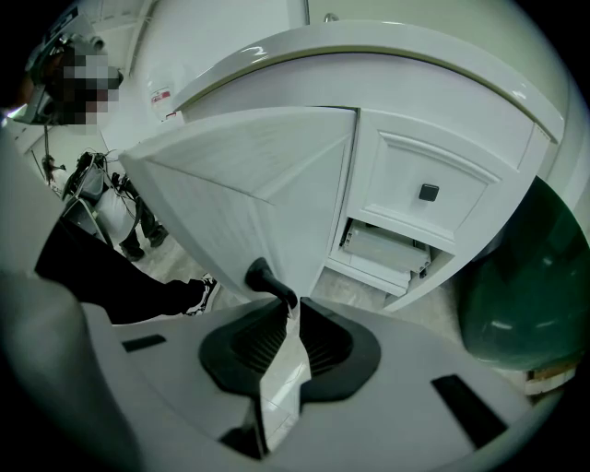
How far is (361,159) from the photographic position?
218mm

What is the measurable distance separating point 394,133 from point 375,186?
3.98 inches

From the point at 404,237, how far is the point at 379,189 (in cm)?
17.8

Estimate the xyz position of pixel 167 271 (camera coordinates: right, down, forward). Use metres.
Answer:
(-0.853, 0.265, 0.719)

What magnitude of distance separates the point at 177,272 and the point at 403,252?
1137 millimetres

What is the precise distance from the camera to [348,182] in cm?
27.0

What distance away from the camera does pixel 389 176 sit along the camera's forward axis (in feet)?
0.689

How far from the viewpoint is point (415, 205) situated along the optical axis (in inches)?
8.35

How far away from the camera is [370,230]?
35.4 cm

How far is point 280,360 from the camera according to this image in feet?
1.381

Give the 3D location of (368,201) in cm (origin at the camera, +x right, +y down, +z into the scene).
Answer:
(15.2, -6.3, 26.5)

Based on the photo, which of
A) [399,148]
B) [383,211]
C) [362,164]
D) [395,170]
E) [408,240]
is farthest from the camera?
[408,240]

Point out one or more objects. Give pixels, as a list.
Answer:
- white cabinet door (250, 194)
- square knob (429, 193)
- green bin (525, 277)

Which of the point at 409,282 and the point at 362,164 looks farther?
the point at 409,282

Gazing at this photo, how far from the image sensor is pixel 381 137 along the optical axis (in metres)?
0.176

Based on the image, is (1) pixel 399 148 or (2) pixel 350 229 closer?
(1) pixel 399 148

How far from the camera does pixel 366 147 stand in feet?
0.658

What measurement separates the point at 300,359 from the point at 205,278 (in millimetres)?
568
